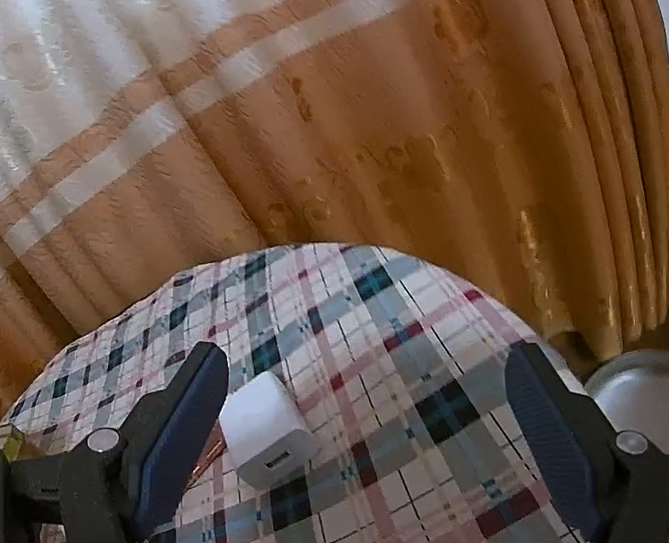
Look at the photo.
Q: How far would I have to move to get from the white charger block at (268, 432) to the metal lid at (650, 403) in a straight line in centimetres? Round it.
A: 72 centimeters
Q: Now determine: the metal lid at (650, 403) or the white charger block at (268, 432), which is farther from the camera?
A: the metal lid
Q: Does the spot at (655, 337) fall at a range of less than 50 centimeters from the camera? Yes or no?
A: no
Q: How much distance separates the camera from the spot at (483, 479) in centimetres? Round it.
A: 14 centimeters
